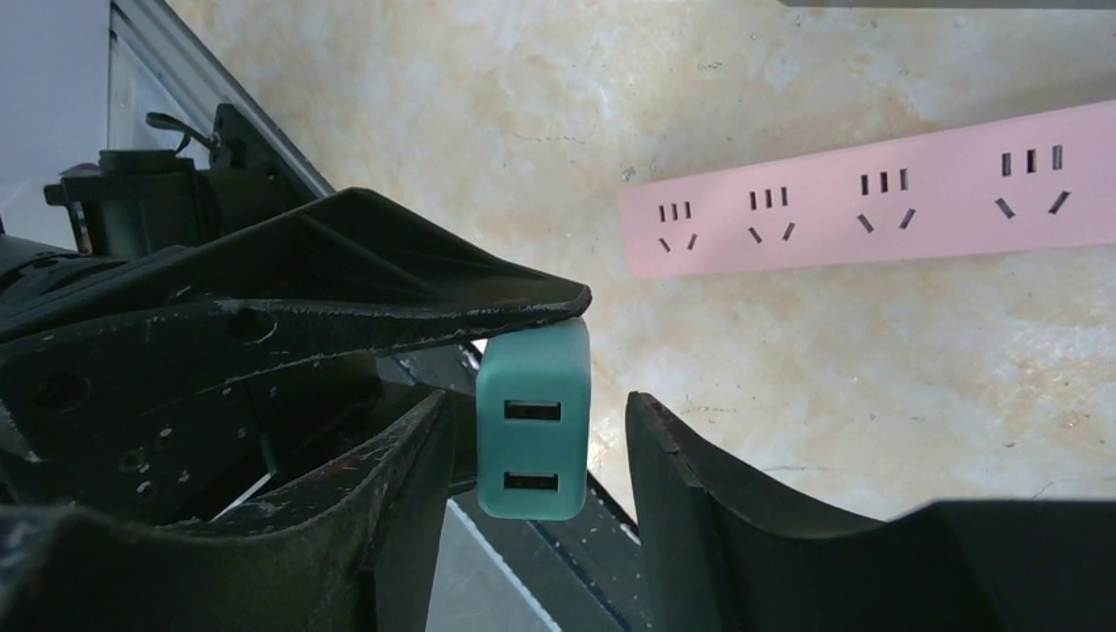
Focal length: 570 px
In the image, should the pink power strip move up or down to reach the teal USB charger plug?

down

If the teal USB charger plug were picked up and set down at the pink power strip, which way would it have moved across the image: left or right?

right

I need to know whether the teal USB charger plug is narrow enough for fingers that open to 0.011 m. Is it? True or false?

false

